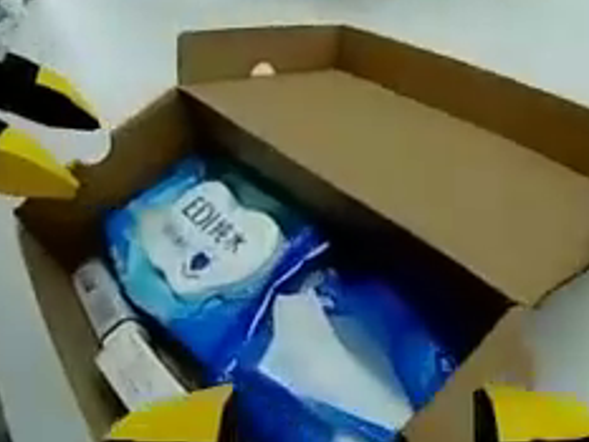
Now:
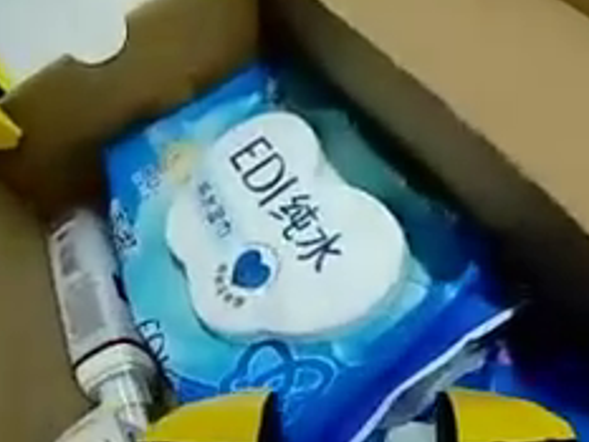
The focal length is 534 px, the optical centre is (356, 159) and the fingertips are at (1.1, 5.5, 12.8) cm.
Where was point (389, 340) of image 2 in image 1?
[269, 271]
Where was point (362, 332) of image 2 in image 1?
[260, 276]
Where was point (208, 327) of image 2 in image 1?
[179, 297]
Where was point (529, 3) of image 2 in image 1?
[359, 93]
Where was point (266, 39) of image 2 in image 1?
[196, 140]
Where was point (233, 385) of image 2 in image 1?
[196, 321]
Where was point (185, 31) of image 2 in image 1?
[147, 141]
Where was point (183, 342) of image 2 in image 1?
[165, 308]
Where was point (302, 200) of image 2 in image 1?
[224, 222]
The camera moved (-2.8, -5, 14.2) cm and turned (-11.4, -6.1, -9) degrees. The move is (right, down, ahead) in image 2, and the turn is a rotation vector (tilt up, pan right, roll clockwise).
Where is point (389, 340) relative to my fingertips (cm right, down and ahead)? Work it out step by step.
In image 1: (269, 271)
Lens distortion: small
With the camera's turn undone = (269, 271) rotated by (11.4, 6.1, 9) degrees = (320, 153)
Disparity in y = 153 − 340 = -187 px
Pixels from centre = 153 − 159 = -6 px
Depth = (focal length × move down − pixels from centre × move ahead) ÷ disparity = (534 × (-5) − (-6) × 14.2) ÷ (-187) = (-2670 − (-85.2)) ÷ (-187) = -2584.8 ÷ (-187) = 13.8 cm
Right of the camera ≈ 0.9 cm
Down from the camera ≈ 4.9 cm
Offset = (right, down, depth) − fingertips = (0.9, 4.9, 13.8) − (1.1, 5.5, 12.8) = (-0.2, -0.6, 1.0) cm
If I closed now, would that point be between the fingertips? maybe
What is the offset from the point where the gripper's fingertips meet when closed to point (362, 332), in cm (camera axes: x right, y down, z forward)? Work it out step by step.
In image 1: (260, 276)
Lens distortion: small
With the camera's turn undone = (260, 276) rotated by (11.4, 6.1, 9) degrees = (311, 156)
Disparity in y = 156 − 332 = -176 px
Pixels from centre = 156 − 159 = -3 px
Depth = (focal length × move down − pixels from centre × move ahead) ÷ disparity = (534 × (-5) − (-3) × 14.2) ÷ (-176) = (-2670 − (-42.6)) ÷ (-176) = -2627.4 ÷ (-176) = 14.9 cm
Right of the camera ≈ 0.2 cm
Down from the camera ≈ 5.0 cm
Offset = (right, down, depth) − fingertips = (0.2, 5.0, 14.9) − (1.1, 5.5, 12.8) = (-0.9, -0.5, 2.1) cm
If I closed now, would that point be between the fingertips? no
